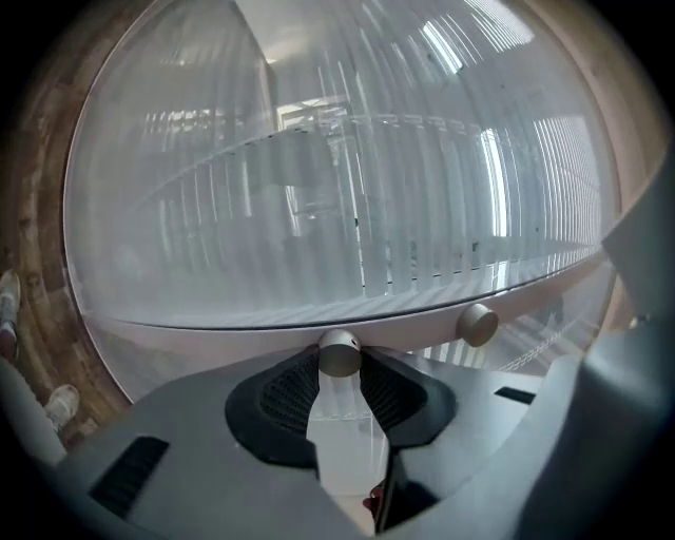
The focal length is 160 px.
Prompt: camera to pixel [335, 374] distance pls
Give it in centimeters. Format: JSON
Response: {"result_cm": 9.7}

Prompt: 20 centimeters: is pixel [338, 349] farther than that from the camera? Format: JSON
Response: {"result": false}

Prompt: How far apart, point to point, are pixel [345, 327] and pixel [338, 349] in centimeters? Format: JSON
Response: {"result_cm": 1.7}

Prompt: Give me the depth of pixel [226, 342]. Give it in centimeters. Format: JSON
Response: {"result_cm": 11.3}

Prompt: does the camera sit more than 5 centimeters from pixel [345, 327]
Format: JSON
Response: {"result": true}

